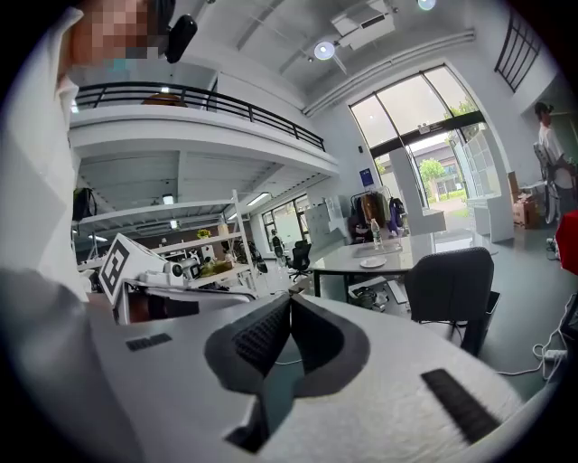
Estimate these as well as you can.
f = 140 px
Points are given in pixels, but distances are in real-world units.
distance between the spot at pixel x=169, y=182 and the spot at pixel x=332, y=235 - 4.26 meters
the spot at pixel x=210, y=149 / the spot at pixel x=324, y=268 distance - 1.99 meters
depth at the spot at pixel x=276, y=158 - 2.34 meters
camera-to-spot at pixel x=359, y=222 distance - 3.30 meters
